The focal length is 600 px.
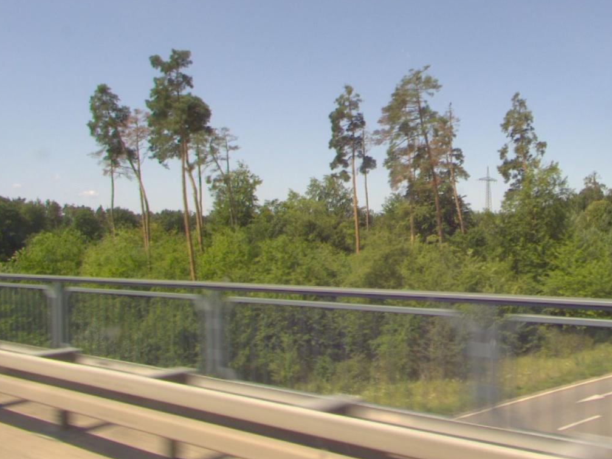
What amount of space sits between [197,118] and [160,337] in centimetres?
4762

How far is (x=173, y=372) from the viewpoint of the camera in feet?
124

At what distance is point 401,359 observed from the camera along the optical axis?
38.2 m

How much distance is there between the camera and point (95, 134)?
61.7 metres

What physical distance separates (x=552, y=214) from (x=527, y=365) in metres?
20.4

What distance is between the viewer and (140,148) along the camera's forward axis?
72.4m

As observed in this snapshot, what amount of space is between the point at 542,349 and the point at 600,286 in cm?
756

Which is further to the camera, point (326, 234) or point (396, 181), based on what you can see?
point (326, 234)

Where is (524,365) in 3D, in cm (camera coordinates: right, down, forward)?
(1533, 922, 4003)

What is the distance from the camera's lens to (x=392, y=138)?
181 feet

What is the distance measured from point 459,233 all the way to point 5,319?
200ft

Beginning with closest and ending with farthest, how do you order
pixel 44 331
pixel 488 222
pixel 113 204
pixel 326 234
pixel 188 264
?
pixel 44 331 < pixel 188 264 < pixel 488 222 < pixel 326 234 < pixel 113 204

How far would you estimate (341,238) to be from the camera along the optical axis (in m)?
69.7

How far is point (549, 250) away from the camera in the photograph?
54804mm

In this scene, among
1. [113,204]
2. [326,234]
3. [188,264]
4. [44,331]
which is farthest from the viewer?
[113,204]

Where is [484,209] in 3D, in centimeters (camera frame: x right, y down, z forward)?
(1876, -204, 6059)

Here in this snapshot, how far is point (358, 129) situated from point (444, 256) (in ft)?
69.7

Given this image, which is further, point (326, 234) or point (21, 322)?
point (326, 234)

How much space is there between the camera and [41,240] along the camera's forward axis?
214 ft

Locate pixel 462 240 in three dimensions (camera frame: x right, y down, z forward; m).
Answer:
(17.09, 1.13, 63.29)

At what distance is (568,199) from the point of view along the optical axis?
5699 cm

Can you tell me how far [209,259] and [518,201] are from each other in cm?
3053

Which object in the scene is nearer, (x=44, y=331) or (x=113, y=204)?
(x=44, y=331)
